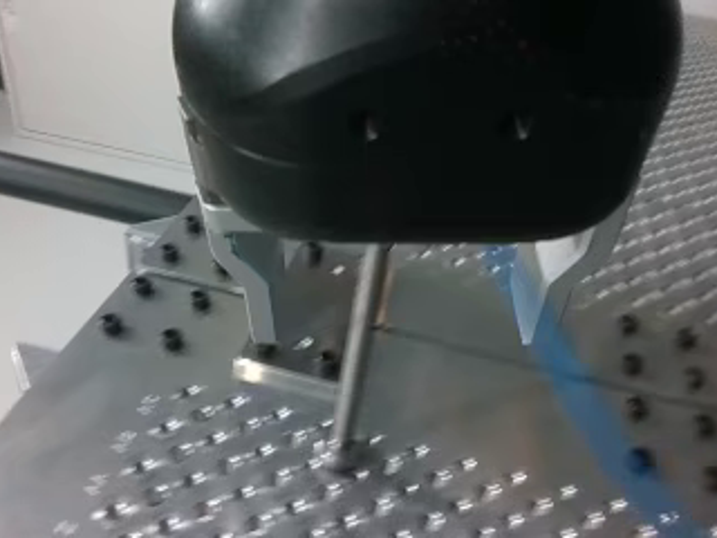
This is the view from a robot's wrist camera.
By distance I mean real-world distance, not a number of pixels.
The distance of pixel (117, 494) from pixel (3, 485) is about 4.1 cm.
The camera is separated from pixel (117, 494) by 24.8 cm.
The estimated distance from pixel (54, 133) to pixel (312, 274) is 168.2 cm.
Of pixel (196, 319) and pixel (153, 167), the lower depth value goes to pixel (196, 319).
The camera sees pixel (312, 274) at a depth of 35.8 cm.
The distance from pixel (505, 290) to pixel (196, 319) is 16.6 cm.
